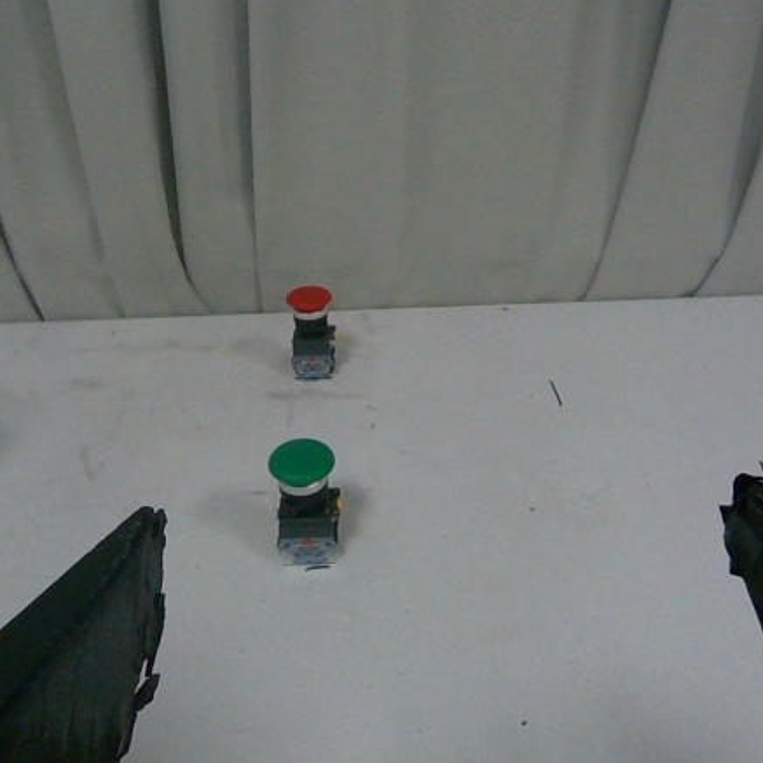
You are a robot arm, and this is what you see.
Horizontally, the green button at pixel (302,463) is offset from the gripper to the left.
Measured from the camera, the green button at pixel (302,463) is sixteen inches away.
